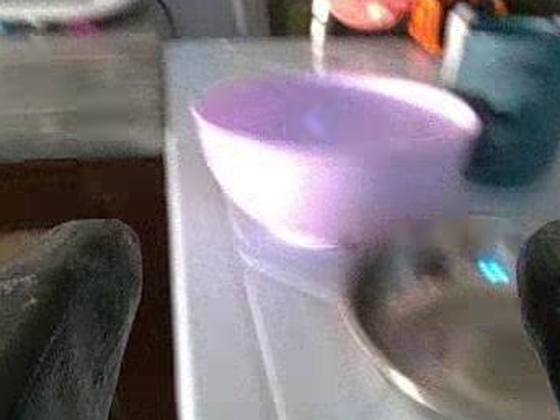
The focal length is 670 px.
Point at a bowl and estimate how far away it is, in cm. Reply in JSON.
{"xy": [392, 162], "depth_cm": 28.5}
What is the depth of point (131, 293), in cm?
10.0
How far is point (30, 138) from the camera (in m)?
0.492
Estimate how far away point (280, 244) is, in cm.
34.3
